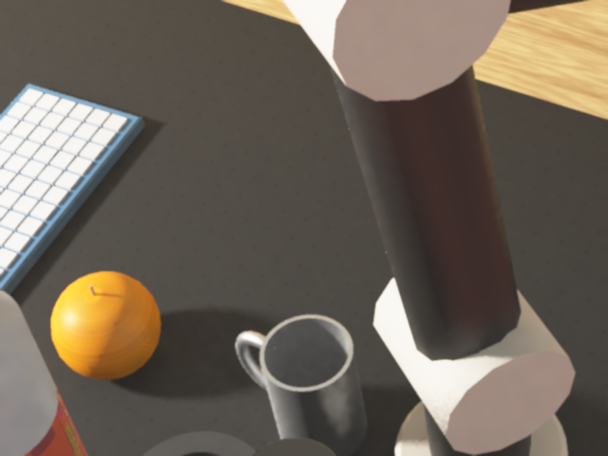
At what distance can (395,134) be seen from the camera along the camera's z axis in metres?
0.714

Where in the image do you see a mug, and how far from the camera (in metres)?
[309,365], 1.067 metres

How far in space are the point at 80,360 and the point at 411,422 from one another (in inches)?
10.05

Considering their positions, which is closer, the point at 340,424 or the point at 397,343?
the point at 397,343

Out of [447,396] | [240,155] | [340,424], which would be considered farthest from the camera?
[240,155]

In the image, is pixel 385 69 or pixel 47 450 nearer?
pixel 385 69

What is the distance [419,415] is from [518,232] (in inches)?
8.47

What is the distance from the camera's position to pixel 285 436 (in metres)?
1.047

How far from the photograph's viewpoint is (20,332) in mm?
869

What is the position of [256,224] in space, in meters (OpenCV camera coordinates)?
(-0.040, -0.003, 1.219)

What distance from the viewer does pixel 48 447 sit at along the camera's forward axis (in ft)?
3.028

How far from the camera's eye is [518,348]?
86.0 centimetres

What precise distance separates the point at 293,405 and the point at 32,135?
0.437 meters

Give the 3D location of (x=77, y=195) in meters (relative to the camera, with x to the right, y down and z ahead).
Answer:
(-0.196, -0.028, 1.252)

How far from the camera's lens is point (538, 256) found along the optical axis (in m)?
1.155

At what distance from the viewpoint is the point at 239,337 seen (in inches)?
41.24

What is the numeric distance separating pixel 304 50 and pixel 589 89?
0.909 feet

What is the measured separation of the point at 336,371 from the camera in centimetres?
106.8
